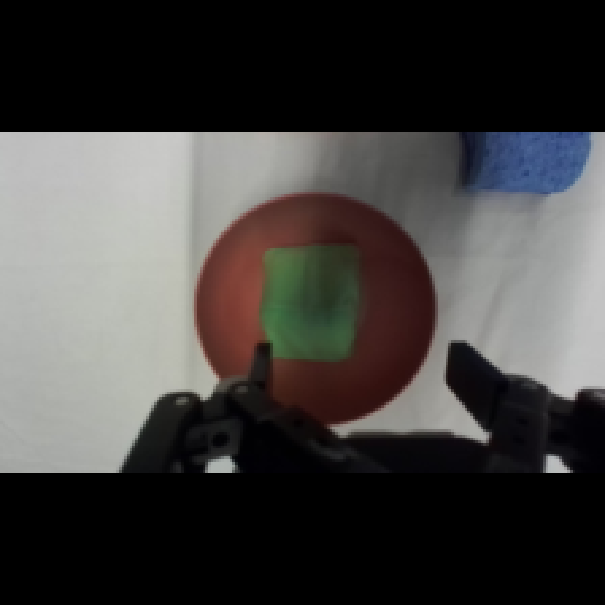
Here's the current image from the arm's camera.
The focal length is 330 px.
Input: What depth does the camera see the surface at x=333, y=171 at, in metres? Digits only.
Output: 0.273
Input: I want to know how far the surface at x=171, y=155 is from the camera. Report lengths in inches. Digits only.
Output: 11.1
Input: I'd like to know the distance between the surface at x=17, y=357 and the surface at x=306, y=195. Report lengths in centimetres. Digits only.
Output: 34.2
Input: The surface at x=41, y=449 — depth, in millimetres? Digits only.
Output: 357
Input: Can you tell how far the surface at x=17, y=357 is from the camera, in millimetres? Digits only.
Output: 335
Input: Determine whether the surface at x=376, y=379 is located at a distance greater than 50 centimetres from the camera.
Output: no
